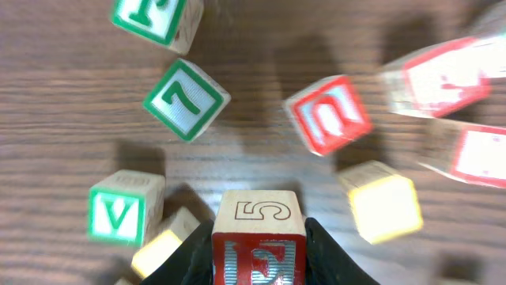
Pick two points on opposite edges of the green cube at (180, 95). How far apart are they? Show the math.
Real size ≈ 3.0 cm
Endpoints: (162, 79), (211, 121)
Size in pixels = √((211 - 162)² + (121 - 79)²) = 65 px
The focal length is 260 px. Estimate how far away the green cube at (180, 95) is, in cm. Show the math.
Distance = focal length × real size / size in pixels = 260 × 3.0 / 65 = 12.0 cm
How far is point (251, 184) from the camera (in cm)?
16.3
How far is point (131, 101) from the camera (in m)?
0.154
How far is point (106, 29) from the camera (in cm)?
14.6
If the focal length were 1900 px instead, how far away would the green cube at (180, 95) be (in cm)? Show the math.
Distance = focal length × real size / size in pixels = 1900 × 3.0 / 65 = 87.7 cm
